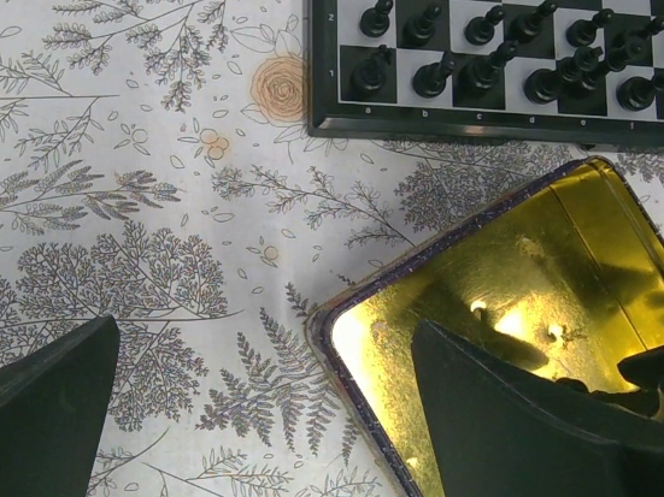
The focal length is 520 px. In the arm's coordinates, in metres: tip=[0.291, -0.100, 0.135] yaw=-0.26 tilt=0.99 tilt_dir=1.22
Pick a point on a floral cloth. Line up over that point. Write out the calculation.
Floral cloth: at (47, 166)
Going straight down, the gripper lands at: (239, 326)
Offset right in the picture ~ -0.102 m
Offset up in the picture ~ 0.084 m
Picture right, in the arm's axes = (cos(yaw), sin(yaw)) = (cos(-0.26), sin(-0.26)) = (0.966, -0.257)
Picture up, in the arm's axes = (-sin(yaw), cos(yaw)) = (0.257, 0.966)
Move = offset right * picture right + offset up * picture up = -0.102 * (0.966, -0.257) + 0.084 * (0.257, 0.966) = (-0.077, 0.107) m
Goal = tip + move = (0.291, -0.100) + (-0.077, 0.107) = (0.214, 0.007) m
Distance to move = sqrt((-0.077)**2 + 0.107**2) = 0.132 m
Lined up before the move (within 0.02 m)? 0.132 >= 0.02, so no
